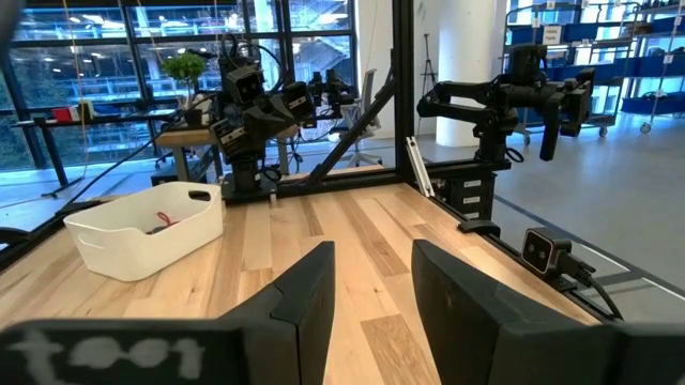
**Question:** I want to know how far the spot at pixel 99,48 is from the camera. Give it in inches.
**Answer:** 148.7 inches

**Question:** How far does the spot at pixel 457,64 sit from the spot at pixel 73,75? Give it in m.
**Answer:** 4.239 meters

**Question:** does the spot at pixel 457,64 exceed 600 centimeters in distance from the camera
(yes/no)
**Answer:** No

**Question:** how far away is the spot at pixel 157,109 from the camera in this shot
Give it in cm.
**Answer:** 375.1 centimeters

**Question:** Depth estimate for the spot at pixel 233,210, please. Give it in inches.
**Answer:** 27.9 inches

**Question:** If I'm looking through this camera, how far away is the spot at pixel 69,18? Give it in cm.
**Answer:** 361.1 centimeters

